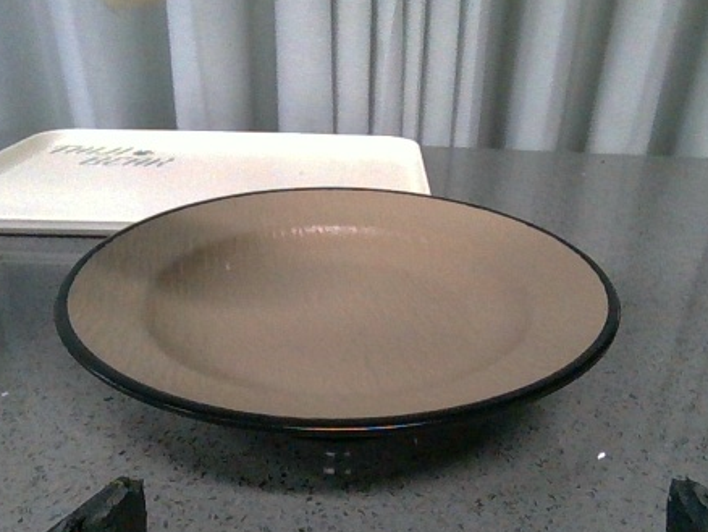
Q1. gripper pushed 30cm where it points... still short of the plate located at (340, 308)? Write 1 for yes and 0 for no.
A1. 0

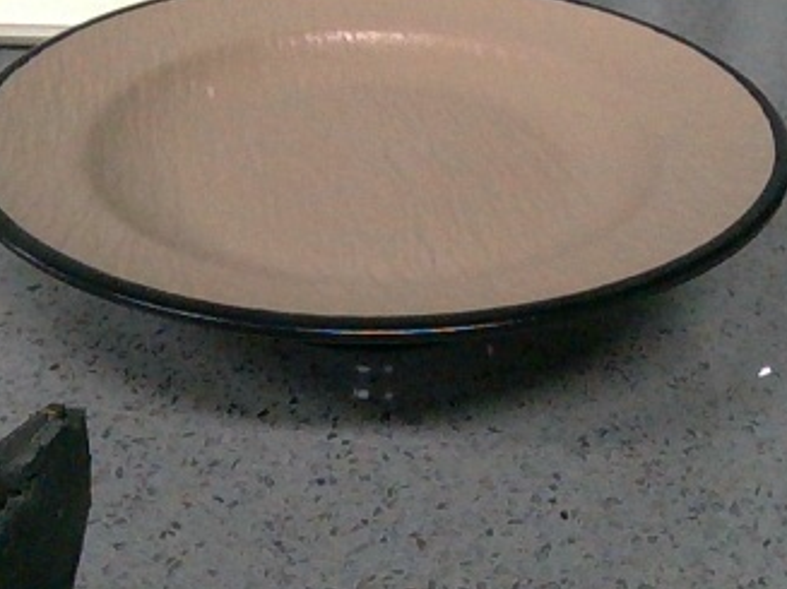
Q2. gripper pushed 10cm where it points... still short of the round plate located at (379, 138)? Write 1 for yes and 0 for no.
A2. 1

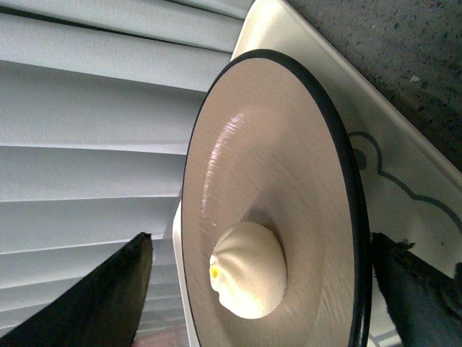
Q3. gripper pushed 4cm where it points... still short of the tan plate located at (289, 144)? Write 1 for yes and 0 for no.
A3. 1

